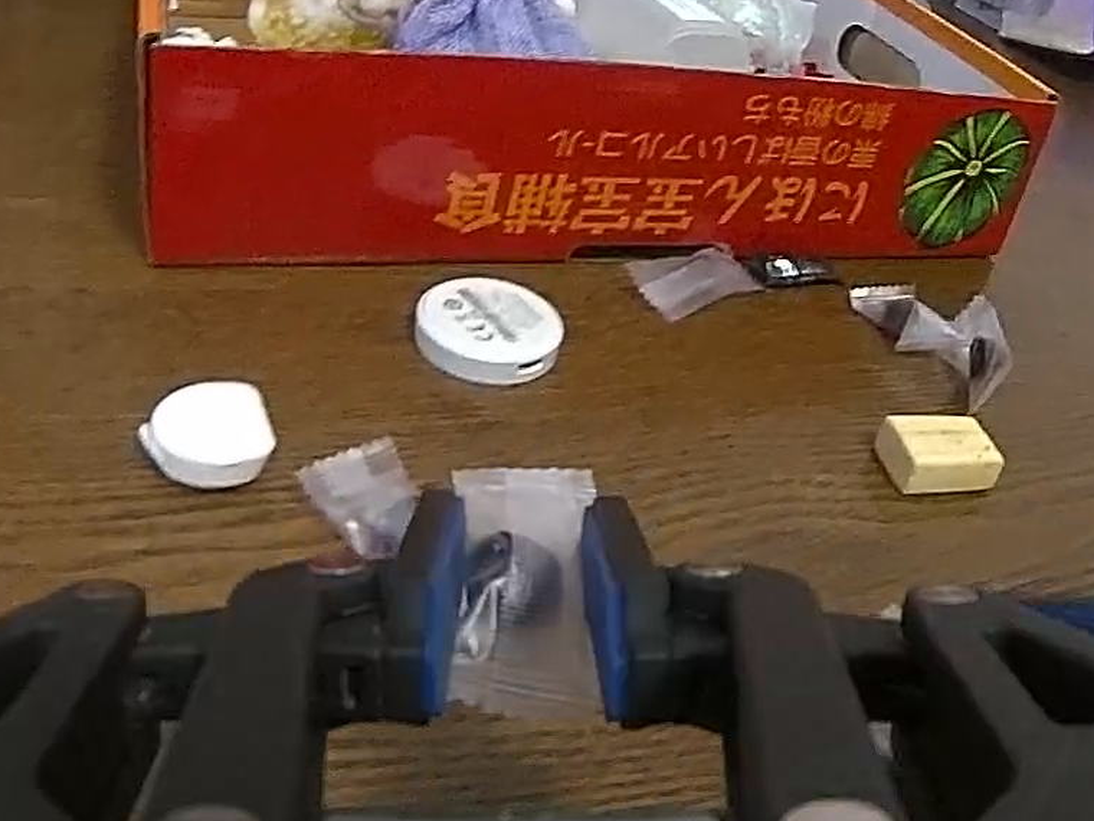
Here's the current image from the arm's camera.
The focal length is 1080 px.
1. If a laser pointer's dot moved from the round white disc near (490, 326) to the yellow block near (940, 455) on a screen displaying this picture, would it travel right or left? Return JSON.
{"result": "right"}
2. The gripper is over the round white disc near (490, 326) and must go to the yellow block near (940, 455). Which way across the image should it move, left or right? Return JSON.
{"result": "right"}
